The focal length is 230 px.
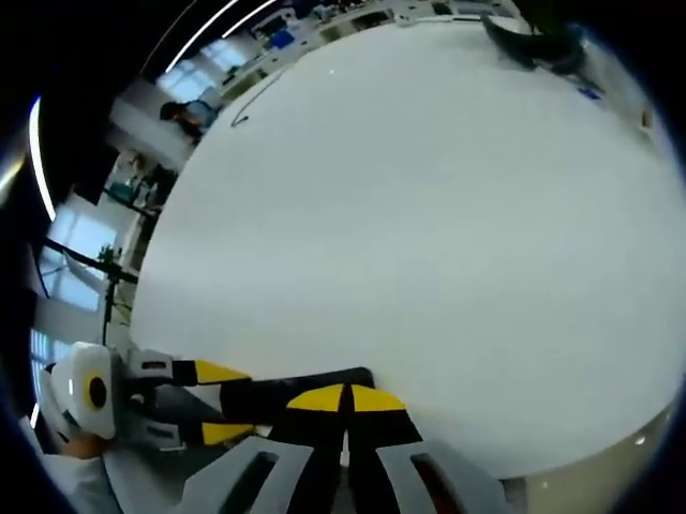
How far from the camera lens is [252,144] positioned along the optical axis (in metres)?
0.35

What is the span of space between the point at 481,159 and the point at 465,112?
7.3 centimetres

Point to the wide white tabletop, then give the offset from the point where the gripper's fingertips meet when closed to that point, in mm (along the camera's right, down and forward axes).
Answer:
(429, 214), offset (48, -99, 22)

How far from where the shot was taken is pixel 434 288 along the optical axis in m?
0.13

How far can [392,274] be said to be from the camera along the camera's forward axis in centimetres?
14.9

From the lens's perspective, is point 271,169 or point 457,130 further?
point 271,169

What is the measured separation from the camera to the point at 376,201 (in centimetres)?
17.4

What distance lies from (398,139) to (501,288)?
16.3 centimetres

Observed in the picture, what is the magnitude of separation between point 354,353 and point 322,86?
0.46m

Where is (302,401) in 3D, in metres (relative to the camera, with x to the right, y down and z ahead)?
(-0.017, 0.051, 0.082)

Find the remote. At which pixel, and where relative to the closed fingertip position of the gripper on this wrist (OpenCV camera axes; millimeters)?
[273,395], offset (-63, 31, 15)

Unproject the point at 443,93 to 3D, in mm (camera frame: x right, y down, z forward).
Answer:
(114, -213, 181)

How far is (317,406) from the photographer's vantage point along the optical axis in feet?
0.26

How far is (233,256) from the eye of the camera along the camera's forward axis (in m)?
0.25

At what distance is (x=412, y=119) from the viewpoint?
0.19m

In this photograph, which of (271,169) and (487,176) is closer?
(487,176)

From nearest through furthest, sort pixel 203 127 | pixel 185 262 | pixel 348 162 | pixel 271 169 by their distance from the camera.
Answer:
pixel 348 162 → pixel 271 169 → pixel 185 262 → pixel 203 127

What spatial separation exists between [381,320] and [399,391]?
4.7 cm

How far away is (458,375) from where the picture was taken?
110 millimetres
